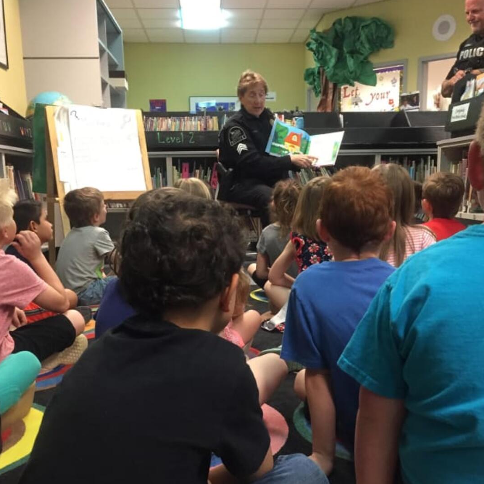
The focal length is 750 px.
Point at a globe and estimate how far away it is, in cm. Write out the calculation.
Location: (47, 101)
Edges: (27, 107), (65, 95)
Apparent span = sqrt((65 - 27)^2 + (107 - 95)^2) = 40 px
True span ≈ 24.8 cm
Distance from the camera = focal length * true span / apparent span = 750 * 24.8 / 40 = 465.0 cm
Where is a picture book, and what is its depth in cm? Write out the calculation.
Location: (304, 143)
Edges: (269, 137), (338, 150)
Apparent span = sqrt((338 - 269)^2 + (150 - 137)^2) = 70 px
True span ≈ 39.5 cm
Distance from the camera = focal length * true span / apparent span = 750 * 39.5 / 70 = 423.2 cm
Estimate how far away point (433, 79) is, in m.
6.924
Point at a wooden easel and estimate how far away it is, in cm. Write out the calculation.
Location: (59, 185)
Edges: (46, 200), (143, 132)
Apparent span = sqrt((143 - 46)^2 + (200 - 132)^2) = 118 px
True span ≈ 64.0 cm
Distance from the camera = focal length * true span / apparent span = 750 * 64.0 / 118 = 406.8 cm
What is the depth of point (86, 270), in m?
3.495
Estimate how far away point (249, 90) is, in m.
4.048
